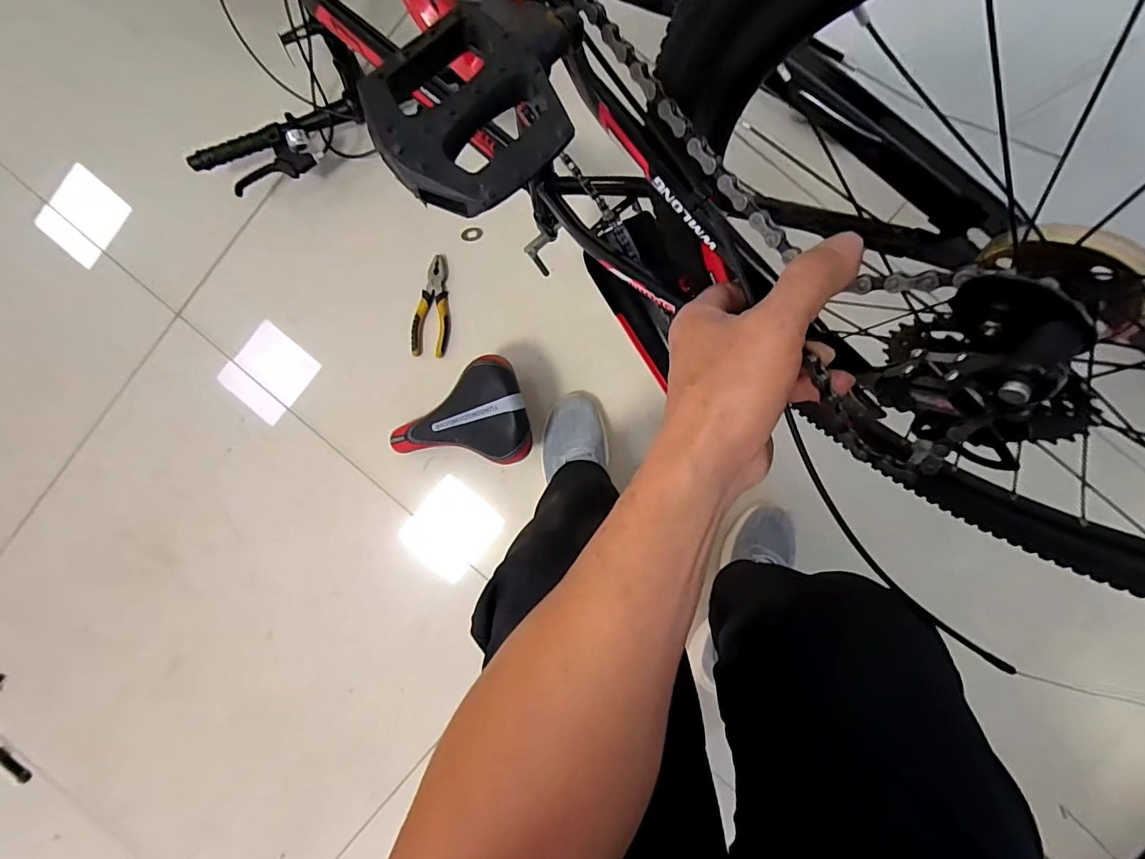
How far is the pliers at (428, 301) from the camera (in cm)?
80.2
